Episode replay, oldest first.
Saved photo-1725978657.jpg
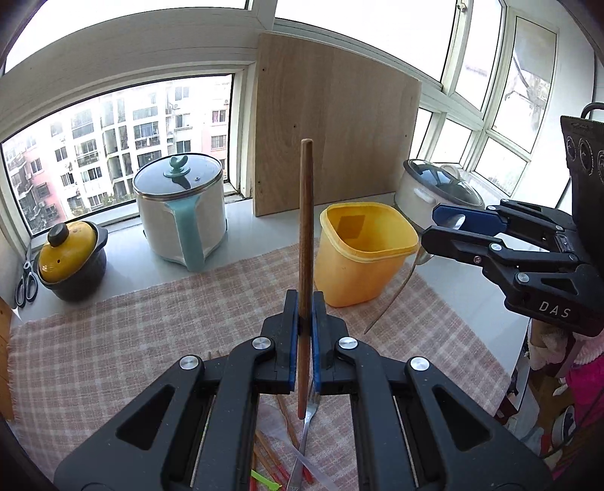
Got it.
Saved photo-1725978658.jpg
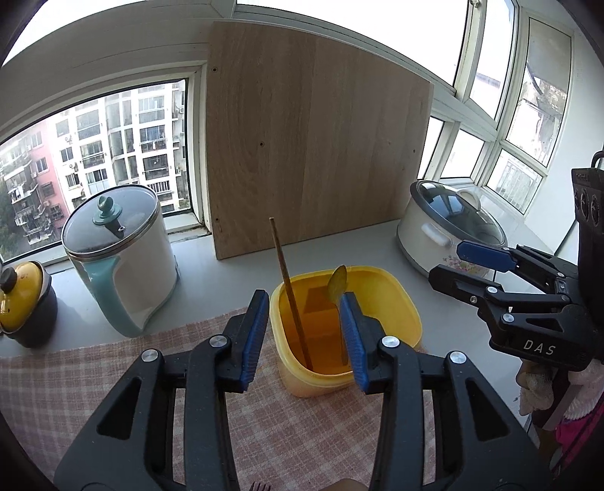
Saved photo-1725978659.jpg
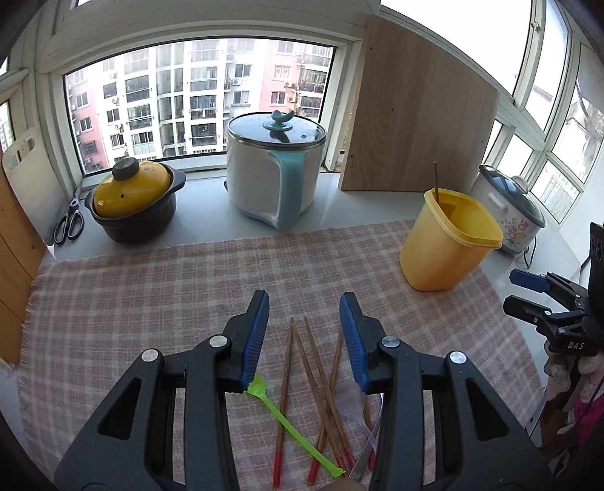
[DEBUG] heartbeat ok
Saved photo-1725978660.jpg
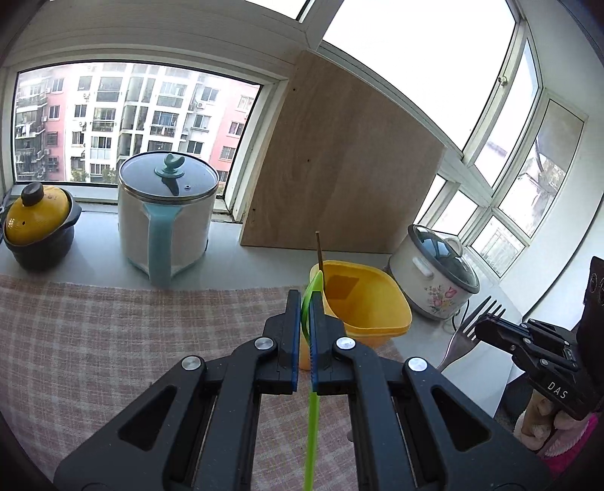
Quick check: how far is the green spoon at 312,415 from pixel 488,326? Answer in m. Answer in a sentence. I'd say 0.143 metres.
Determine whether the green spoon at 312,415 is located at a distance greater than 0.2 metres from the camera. No.
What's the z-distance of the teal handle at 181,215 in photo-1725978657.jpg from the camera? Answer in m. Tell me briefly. Roughly 0.296 metres from the viewpoint.
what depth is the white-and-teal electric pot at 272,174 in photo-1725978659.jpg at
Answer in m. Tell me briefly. About 0.323 metres from the camera.
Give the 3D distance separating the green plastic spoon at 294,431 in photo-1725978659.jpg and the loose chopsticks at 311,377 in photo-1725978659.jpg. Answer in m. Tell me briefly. Looks like 0.071 metres.
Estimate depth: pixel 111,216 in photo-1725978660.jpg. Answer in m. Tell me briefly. Close to 0.363 metres.
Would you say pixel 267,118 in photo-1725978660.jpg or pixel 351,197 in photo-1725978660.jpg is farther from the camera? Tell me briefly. Pixel 351,197 in photo-1725978660.jpg, by depth.
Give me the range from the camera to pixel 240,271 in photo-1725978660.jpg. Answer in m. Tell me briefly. Roughly 0.423 metres.
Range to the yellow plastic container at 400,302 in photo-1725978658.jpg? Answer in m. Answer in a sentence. Its depth is about 0.235 metres.
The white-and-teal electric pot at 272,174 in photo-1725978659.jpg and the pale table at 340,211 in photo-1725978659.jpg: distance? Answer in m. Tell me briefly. approx 0.190 metres
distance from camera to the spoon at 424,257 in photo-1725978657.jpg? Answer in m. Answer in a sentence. Its depth is about 0.139 metres.
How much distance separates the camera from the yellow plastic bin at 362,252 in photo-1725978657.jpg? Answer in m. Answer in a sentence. It's about 0.280 metres away.
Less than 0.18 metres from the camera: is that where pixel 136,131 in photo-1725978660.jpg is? No.
